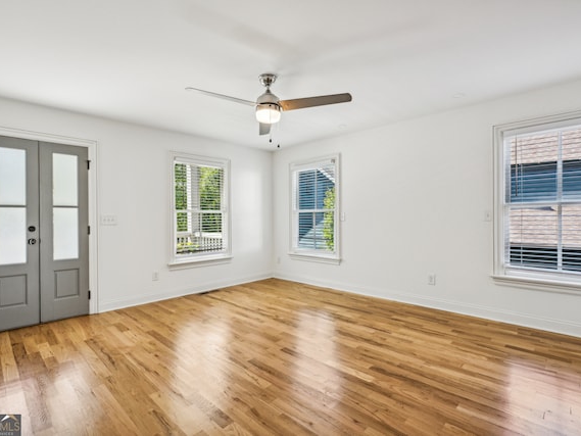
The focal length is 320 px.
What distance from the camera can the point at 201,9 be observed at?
2.10 meters

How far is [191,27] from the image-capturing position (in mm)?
2289

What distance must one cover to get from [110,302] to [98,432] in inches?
110

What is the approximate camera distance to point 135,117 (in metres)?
4.24

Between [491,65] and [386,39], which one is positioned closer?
[386,39]

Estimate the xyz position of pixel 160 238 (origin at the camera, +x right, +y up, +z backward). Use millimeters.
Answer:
(-2004, -314, -4838)

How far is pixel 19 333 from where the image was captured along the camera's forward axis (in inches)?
135

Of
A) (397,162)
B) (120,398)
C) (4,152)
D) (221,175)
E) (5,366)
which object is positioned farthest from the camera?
(221,175)

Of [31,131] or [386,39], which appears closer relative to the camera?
[386,39]

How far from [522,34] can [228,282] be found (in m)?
5.07

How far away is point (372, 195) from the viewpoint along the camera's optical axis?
16.3ft

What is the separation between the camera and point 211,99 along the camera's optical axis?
3625 mm

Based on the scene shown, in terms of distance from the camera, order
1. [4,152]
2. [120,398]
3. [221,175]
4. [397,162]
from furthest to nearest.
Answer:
[221,175]
[397,162]
[4,152]
[120,398]

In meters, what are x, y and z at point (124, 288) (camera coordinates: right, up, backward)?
(-2.36, -1.00, -4.43)

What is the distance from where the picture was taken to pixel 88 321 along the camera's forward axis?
3.85m

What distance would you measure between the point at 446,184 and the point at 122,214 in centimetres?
446

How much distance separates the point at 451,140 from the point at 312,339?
10.0 ft

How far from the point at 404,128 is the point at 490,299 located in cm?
250

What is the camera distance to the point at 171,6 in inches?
81.2

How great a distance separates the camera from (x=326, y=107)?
3.99 m

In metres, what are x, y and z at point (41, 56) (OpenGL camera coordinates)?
(-2.11, 1.36, -2.62)

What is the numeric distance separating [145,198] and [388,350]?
3829 millimetres

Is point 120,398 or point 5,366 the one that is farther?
point 5,366
